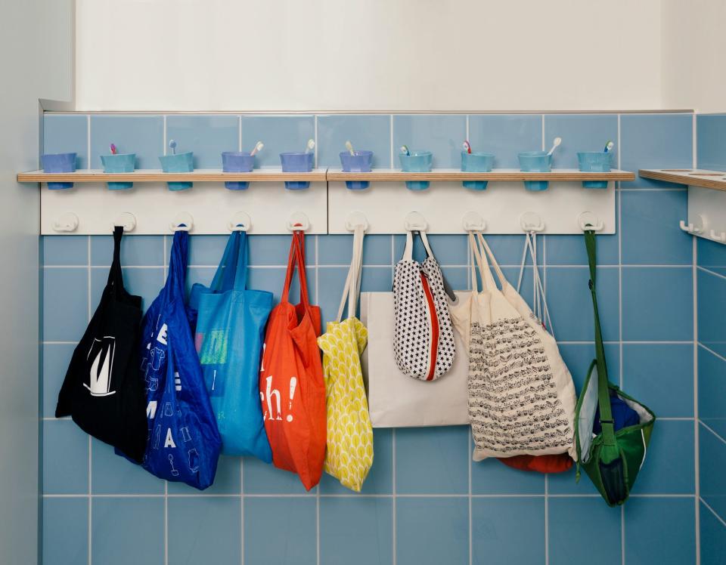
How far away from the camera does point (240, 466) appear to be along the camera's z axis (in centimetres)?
191

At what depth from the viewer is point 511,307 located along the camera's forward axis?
1771 millimetres

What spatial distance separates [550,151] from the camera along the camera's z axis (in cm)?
183

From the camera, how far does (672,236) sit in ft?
6.19

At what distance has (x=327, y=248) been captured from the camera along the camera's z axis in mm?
1892

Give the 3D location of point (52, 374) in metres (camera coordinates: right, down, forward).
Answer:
(-0.72, 0.21, 1.91)

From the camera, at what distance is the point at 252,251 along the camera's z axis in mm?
1890

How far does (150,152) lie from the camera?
6.23 ft

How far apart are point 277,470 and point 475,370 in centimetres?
52

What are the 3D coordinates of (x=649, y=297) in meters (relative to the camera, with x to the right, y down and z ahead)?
(0.65, 0.03, 1.89)

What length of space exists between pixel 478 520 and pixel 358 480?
0.35 meters

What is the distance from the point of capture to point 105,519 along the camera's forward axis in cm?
192

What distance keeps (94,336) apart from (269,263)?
42 cm

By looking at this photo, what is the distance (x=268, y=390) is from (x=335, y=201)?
0.45 metres

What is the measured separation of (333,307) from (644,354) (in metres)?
0.72

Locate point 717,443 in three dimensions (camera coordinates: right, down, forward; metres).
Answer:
(0.76, 0.35, 1.79)

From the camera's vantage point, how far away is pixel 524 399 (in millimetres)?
1733

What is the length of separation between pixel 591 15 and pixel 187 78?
3.17 feet
